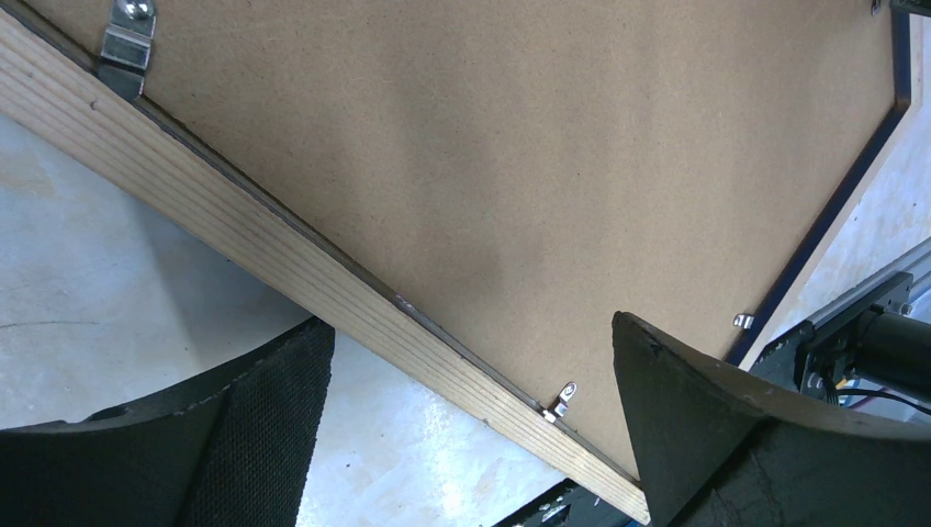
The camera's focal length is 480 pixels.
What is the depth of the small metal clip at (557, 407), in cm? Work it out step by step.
Real size ≈ 2.1 cm
Opposite edges: (546, 420), (576, 388)
Apparent size = √((576 − 546)² + (420 − 388)²) = 44 px
Distance = focal length × real size ÷ apparent size = 480 × 2.1 ÷ 44 = 22.9 cm
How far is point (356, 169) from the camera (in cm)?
13.8
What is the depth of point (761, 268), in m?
0.288
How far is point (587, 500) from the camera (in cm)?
26.9
